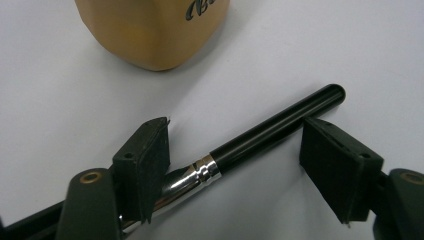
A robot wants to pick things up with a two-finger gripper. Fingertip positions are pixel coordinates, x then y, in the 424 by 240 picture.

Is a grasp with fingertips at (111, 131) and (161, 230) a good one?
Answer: No

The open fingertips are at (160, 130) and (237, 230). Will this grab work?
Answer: Yes

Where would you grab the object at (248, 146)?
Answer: [[232, 115], [273, 176]]

